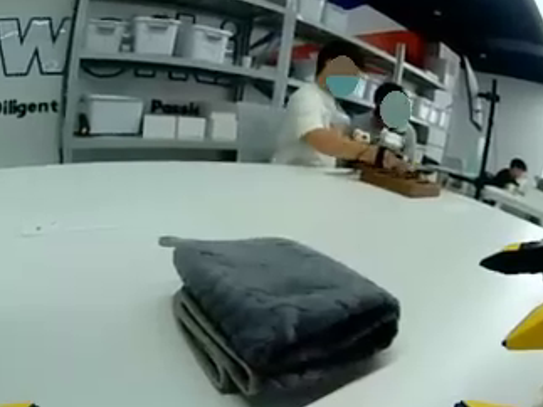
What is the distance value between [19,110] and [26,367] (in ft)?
8.661

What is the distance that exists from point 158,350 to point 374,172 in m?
1.311

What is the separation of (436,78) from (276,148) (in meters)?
3.507

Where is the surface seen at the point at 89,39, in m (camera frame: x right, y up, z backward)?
(-1.128, 1.105, -1.918)

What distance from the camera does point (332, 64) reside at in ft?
5.453

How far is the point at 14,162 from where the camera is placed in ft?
7.108

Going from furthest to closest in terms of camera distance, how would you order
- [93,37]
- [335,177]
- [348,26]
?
[348,26] → [93,37] → [335,177]

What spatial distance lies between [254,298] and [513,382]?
0.306m

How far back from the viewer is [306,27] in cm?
288.9

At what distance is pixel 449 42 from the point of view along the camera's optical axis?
4.744 m

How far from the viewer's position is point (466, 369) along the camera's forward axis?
309mm

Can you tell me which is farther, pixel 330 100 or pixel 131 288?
pixel 330 100

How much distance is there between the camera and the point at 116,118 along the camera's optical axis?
226.1 centimetres

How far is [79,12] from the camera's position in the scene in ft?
5.493

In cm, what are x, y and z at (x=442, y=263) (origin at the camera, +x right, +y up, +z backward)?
(33.4, -10.5, -62.7)

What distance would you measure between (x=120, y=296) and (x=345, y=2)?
441.8 cm

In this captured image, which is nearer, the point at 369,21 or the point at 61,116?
the point at 61,116

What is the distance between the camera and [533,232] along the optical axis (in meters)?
1.235

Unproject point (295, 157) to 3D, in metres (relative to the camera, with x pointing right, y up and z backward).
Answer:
(0.109, 0.213, -1.630)

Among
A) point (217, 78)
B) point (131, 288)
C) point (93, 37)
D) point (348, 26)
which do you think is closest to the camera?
point (131, 288)

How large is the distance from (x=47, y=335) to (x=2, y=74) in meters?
2.644

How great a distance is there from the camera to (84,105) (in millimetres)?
2174
